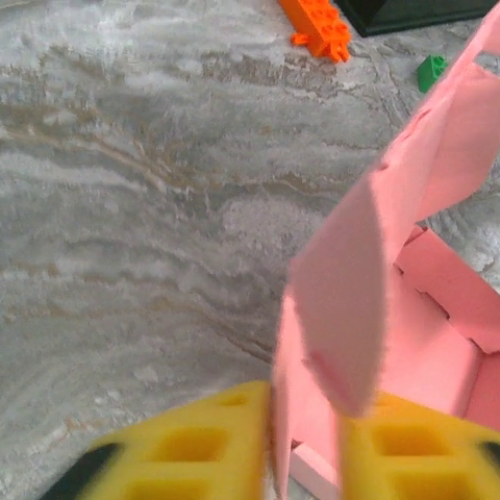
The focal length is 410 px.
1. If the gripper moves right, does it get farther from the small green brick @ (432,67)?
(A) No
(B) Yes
A
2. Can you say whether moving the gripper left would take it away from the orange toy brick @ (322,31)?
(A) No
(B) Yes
B
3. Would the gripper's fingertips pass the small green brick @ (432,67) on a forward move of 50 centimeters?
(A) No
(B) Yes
B
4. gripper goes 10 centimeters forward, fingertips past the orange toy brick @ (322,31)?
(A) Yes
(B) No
B
